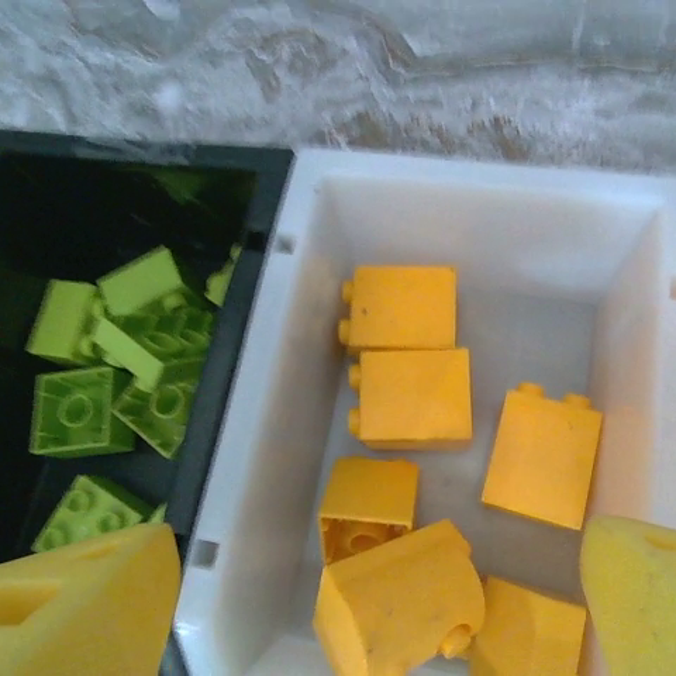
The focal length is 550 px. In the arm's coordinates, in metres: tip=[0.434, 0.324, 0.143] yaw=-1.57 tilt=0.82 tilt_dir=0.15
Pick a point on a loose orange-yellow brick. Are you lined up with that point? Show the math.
Loose orange-yellow brick: at (393, 606)
Going straight down, the gripper lands at: (420, 546)
Error right in the image ≈ -0.008 m
Error up in the image ≈ -0.016 m
Image right, in the arm's axes = (cos(yaw), sin(yaw)) = (cos(-1.57), sin(-1.57)) = (0.001, -1.000)
Image up, in the arm's axes = (-sin(yaw), cos(yaw)) = (1.000, 0.001)
Move = error right × image right + error up × image up = -0.008 × (0.001, -1.000) + (-0.016) × (1.000, 0.001) = (-0.016, 0.008) m
Goal = tip + move = (0.434, 0.324) + (-0.016, 0.008) = (0.418, 0.332) m
Distance to move = √((-0.016)² + 0.008²) = 0.018 m
Lined up (within 0.02 m)? 0.018 < 0.02, so yes
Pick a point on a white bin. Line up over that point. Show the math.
White bin: at (485, 176)
Going straight down, the gripper lands at: (420, 546)
Error right in the image ≈ 0.027 m
Error up in the image ≈ 0.103 m
Image right, in the arm's axes = (cos(yaw), sin(yaw)) = (cos(-1.57), sin(-1.57)) = (0.001, -1.000)
Image up, in the arm's axes = (-sin(yaw), cos(yaw)) = (1.000, 0.001)
Move = error right × image right + error up × image up = 0.027 × (0.001, -1.000) + 0.103 × (1.000, 0.001) = (0.103, -0.027) m
Goal = tip + move = (0.434, 0.324) + (0.103, -0.027) = (0.537, 0.297) m
Distance to move = √(0.103² + (-0.027)²) = 0.106 m
Already lined up (within 0.02 m)? 0.106 ≥ 0.02, so no
